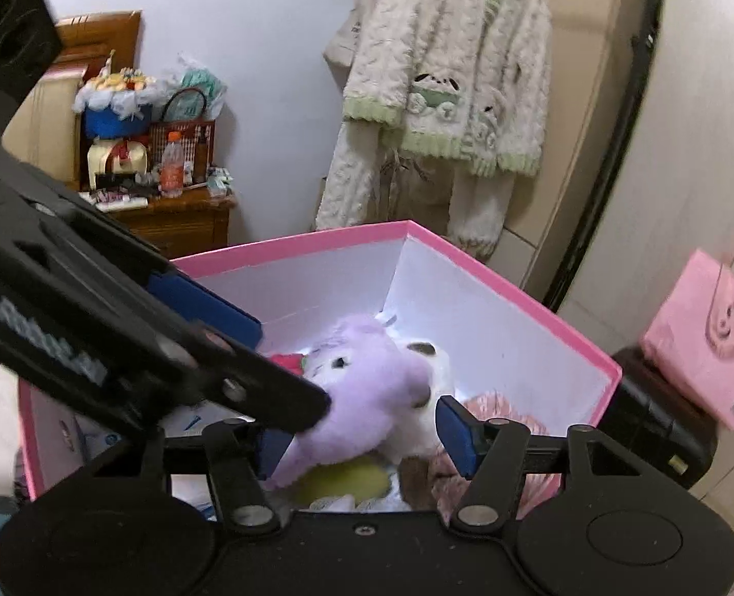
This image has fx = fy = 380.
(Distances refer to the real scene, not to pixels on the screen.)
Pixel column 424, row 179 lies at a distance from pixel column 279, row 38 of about twenty-eight inches.
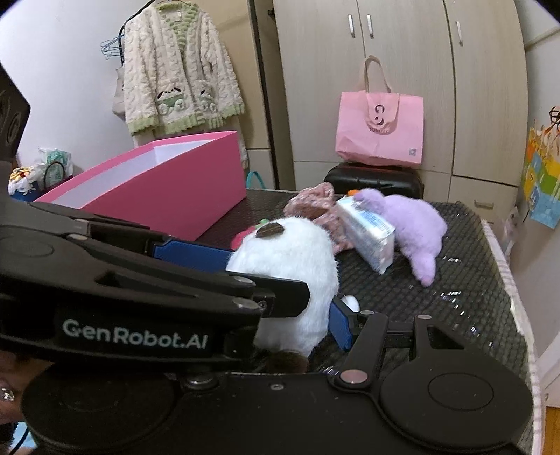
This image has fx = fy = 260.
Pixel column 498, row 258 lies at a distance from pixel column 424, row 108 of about thirty-two inches.
